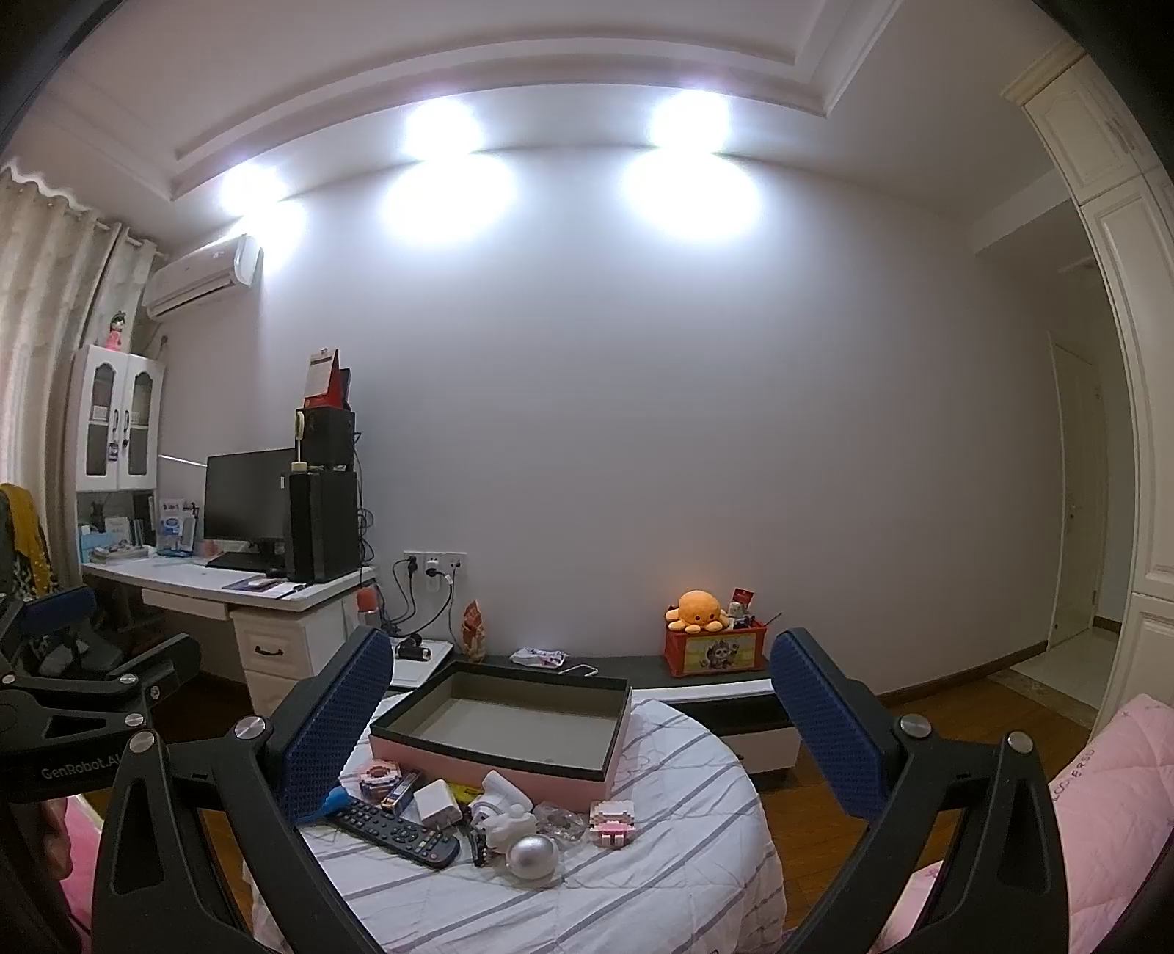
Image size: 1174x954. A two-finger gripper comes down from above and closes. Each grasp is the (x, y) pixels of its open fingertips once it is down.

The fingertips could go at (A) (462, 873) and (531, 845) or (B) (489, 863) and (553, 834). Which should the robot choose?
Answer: B

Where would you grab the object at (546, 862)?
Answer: [[468, 842], [548, 824]]

